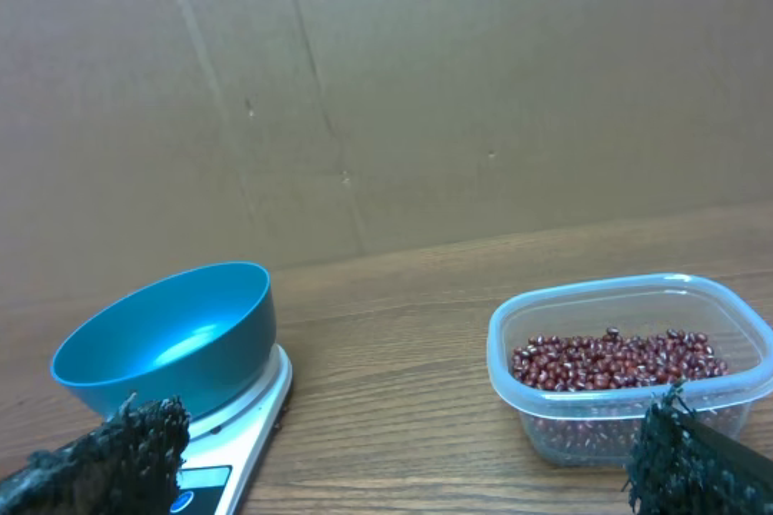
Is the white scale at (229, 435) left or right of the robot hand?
Left for the white scale at (229, 435).
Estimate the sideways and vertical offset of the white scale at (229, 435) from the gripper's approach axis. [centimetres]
Go 14.1 cm left and 19.6 cm down.
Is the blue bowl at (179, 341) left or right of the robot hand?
Left for the blue bowl at (179, 341).
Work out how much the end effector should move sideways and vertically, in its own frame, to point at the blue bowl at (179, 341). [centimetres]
You'd move 22.7 cm left and 18.6 cm down.
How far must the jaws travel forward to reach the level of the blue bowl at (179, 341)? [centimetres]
Looks like 29.4 cm.
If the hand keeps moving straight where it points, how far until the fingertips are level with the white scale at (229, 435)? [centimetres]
About 18.7 cm.
